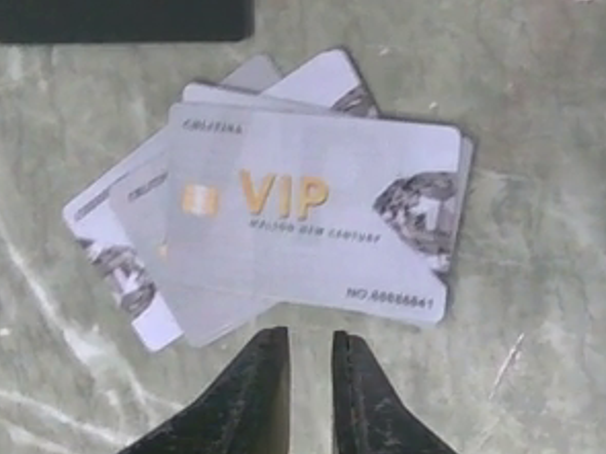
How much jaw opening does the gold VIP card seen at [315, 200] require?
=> My estimate is 53mm.
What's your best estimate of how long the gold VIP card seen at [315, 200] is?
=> around 87mm
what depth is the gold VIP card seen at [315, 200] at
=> Its depth is about 251mm.
